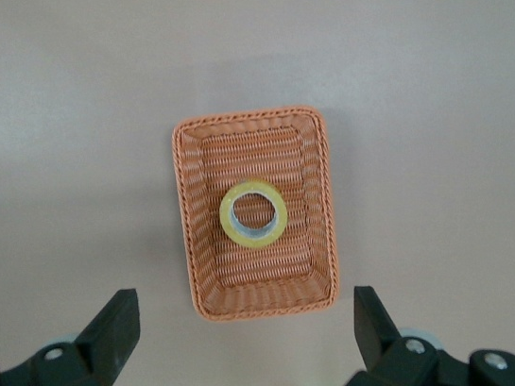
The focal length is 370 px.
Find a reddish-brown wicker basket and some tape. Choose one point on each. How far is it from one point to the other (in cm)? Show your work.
Reddish-brown wicker basket: pixel (275, 145), depth ~ 63.9 cm
Tape: pixel (244, 235), depth ~ 61.7 cm
Difference in the image plane ~ 16.1 cm
Depth difference = 63.9 - 61.7 = 2.2 cm
Distance = sqrt(difference in the image plane**2 + depth difference**2) = sqrt(16.1**2 + 2.2**2) = 16.2 cm
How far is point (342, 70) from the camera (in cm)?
63.0
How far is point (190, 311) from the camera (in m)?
0.67
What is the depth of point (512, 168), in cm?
64.7
